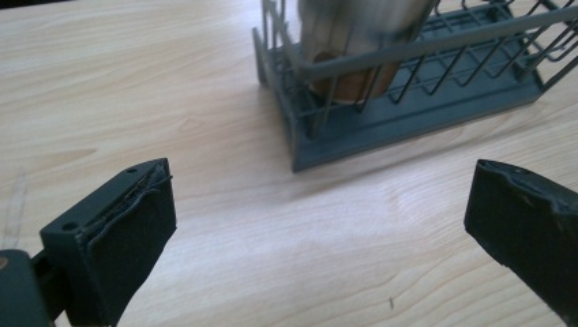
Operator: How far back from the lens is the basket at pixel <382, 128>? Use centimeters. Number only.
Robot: 22.4
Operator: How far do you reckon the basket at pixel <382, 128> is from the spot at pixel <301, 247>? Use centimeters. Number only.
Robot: 10.7
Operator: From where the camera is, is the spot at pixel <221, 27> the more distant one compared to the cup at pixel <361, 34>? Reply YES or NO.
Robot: YES
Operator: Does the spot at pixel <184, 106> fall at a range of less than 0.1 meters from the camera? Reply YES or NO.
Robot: NO
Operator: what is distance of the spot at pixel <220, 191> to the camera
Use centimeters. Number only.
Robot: 21.5
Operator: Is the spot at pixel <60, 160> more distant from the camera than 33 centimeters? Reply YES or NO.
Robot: NO
